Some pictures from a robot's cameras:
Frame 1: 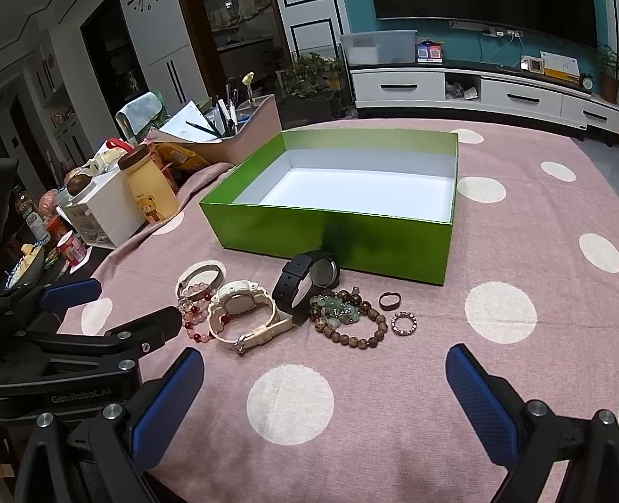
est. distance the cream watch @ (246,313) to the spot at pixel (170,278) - 5.7 inches
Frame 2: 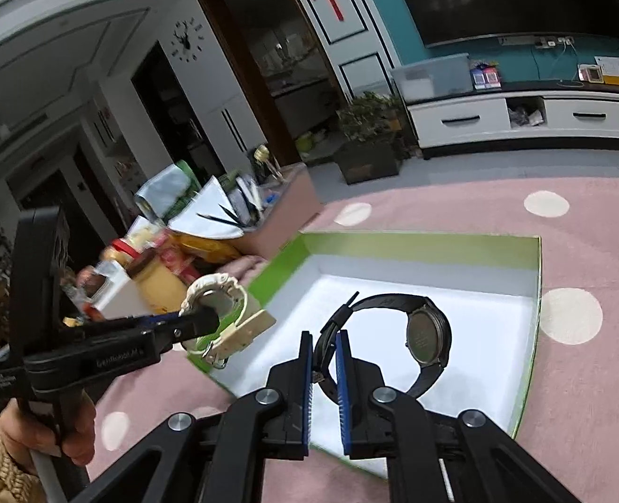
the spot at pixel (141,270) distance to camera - 15.1 inches
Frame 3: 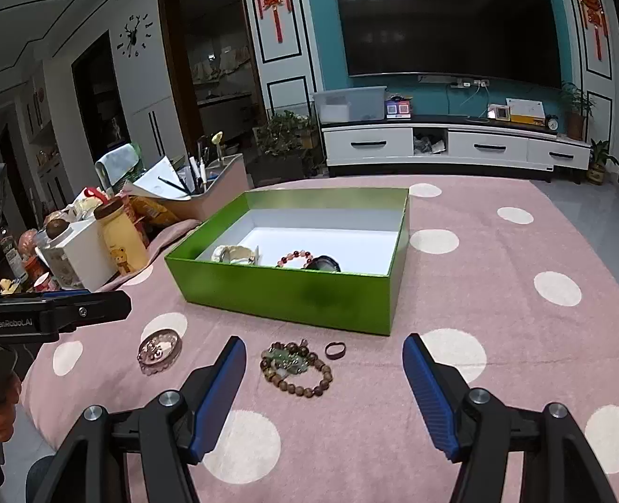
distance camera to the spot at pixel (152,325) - 13.4 inches
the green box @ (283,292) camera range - 11.1 inches
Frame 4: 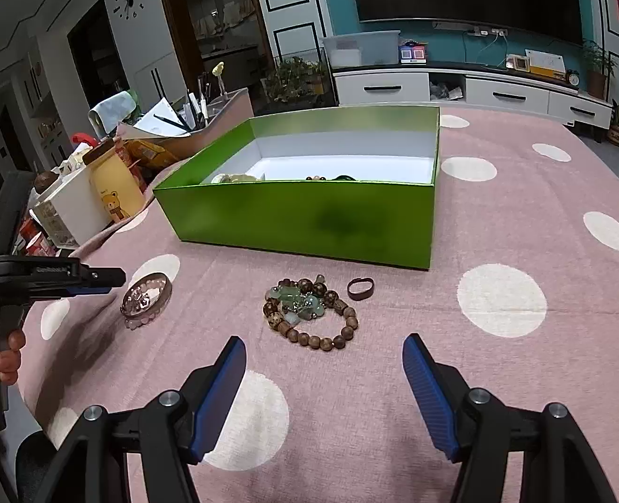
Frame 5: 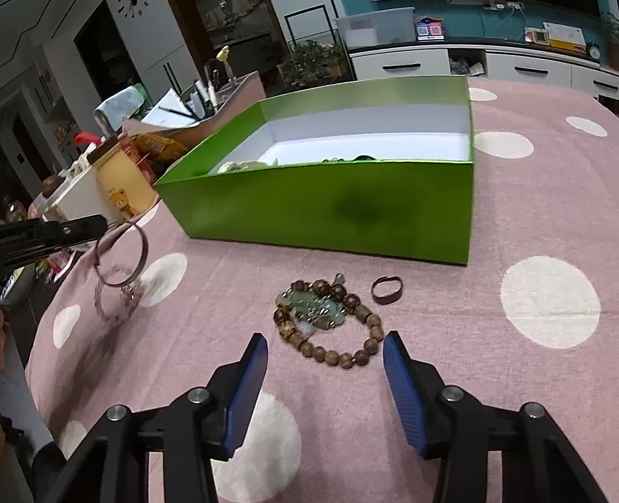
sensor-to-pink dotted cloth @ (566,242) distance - 5.7 inches
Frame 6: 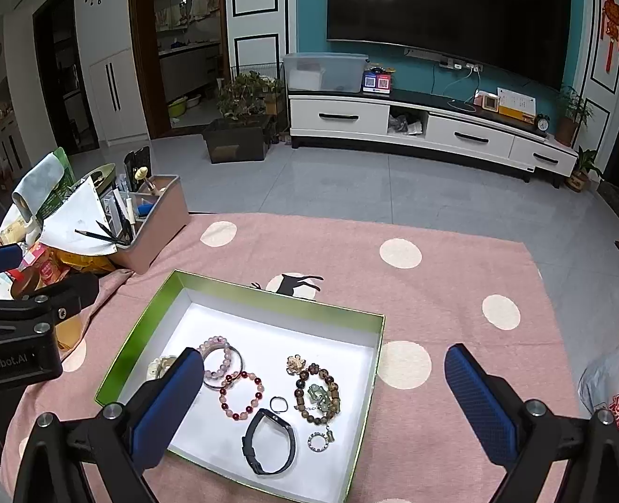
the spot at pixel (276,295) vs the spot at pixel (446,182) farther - The spot at pixel (446,182)
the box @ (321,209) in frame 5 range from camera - 7.3 inches
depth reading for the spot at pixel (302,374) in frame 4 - 6.7 inches
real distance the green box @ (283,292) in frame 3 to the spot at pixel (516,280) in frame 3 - 11.0 inches
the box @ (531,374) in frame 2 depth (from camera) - 4.3 inches
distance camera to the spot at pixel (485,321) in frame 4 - 6.4 inches
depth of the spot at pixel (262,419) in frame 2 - 2.9 inches
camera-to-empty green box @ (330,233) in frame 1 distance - 10.5 inches
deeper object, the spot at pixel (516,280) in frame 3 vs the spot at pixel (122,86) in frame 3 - The spot at pixel (122,86) in frame 3
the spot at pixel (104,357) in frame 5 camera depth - 8.4 inches
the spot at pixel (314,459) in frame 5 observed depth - 4.5 inches
